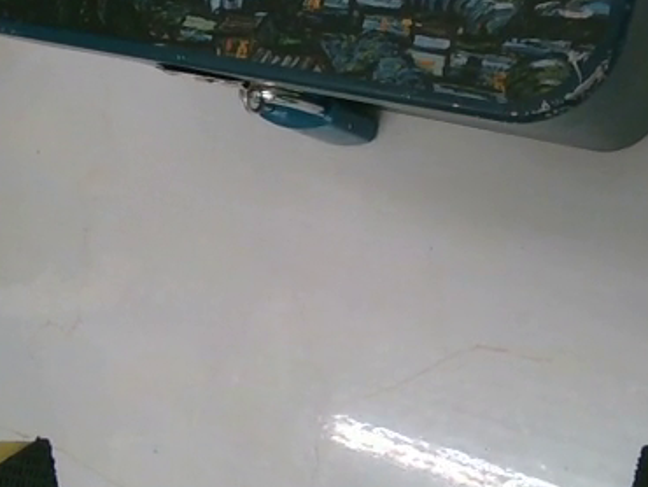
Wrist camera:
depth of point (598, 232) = 0.168 m
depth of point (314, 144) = 0.211 m
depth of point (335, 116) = 0.178 m
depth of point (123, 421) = 0.259 m
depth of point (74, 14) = 0.155 m
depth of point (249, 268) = 0.225 m
